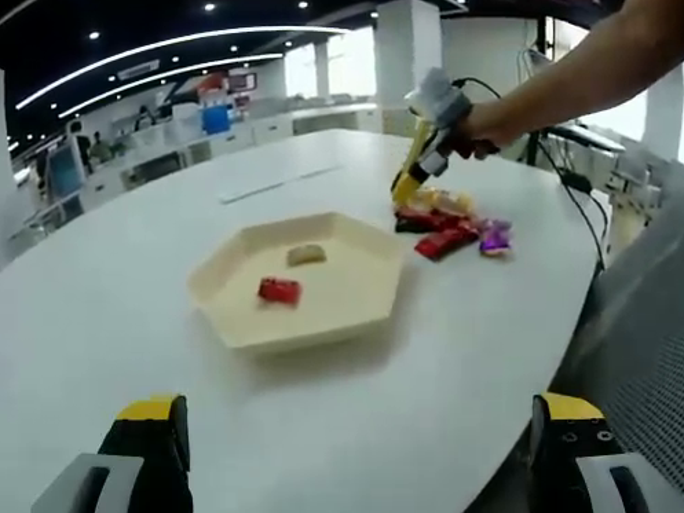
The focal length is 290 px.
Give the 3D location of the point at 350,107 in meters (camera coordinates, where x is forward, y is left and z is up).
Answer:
(3.183, -0.078, 1.789)

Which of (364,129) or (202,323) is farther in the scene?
(364,129)

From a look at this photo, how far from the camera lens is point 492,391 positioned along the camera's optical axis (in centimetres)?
17.2

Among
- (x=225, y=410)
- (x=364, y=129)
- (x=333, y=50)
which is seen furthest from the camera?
(x=333, y=50)

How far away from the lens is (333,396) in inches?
7.30

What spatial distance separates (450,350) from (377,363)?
0.196 ft

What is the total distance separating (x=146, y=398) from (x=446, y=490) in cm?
23.3

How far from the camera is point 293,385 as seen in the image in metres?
0.20

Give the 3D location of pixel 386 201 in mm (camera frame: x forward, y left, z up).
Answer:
(480, -73, 93)

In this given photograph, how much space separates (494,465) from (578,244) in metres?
0.36

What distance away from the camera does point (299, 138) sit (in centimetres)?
115.7

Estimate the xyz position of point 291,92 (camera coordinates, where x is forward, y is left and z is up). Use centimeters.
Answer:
(572.6, 117.5, 367.0)

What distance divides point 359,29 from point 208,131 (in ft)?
14.18

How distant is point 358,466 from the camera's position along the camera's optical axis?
0.14 meters

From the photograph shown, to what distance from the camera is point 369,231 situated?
0.33 m

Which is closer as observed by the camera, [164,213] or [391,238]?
[391,238]

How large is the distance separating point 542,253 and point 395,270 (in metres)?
0.21

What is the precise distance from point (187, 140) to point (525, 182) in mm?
2486

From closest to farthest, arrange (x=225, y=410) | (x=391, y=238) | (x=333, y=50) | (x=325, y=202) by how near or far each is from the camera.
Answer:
(x=225, y=410)
(x=391, y=238)
(x=325, y=202)
(x=333, y=50)

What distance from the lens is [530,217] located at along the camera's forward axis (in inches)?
15.90

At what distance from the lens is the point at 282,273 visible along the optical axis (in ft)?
1.02

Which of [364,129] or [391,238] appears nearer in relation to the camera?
[391,238]

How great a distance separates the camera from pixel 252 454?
148 millimetres
